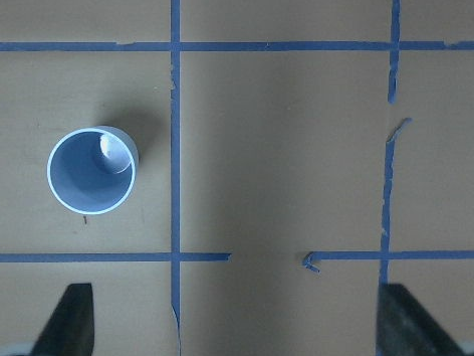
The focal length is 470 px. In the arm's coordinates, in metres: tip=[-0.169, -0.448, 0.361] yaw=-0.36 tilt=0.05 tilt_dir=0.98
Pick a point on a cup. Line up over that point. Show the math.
Cup: pixel (93, 163)
Where the gripper would land: (205, 159)
Gap right in the picture ≈ -0.124 m
Gap up in the picture ≈ -0.002 m
Picture right, in the arm's axes = (cos(yaw), sin(yaw)) = (cos(-0.36), sin(-0.36)) = (0.936, -0.352)
Picture up, in the arm's axes = (-sin(yaw), cos(yaw)) = (0.352, 0.936)
Move = gap right × picture right + gap up × picture up = -0.124 × (0.936, -0.352) + (-0.002) × (0.352, 0.936) = (-0.117, 0.042) m
New position = tip + move = (-0.169, -0.448) + (-0.117, 0.042) = (-0.286, -0.406) m
Distance to move = √((-0.117)² + 0.042²) = 0.124 m
Lined up to begin with (within 0.02 m)? 0.124 ≥ 0.02, so no
